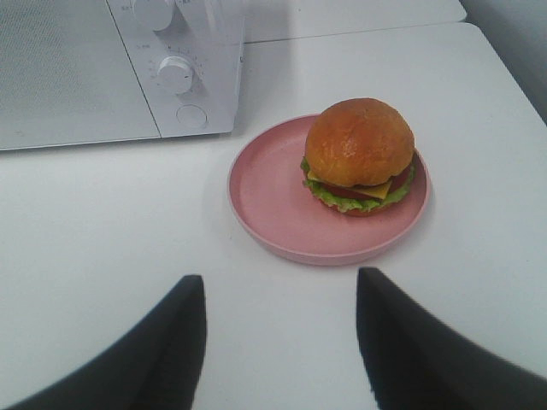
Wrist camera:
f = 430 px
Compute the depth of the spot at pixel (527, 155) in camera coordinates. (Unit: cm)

48.2 centimeters

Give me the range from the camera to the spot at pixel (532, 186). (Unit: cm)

45.2 centimeters

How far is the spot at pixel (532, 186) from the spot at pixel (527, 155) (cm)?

4.8 centimeters

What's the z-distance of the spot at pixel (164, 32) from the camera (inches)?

17.1 inches

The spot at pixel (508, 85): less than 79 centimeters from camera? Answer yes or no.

yes

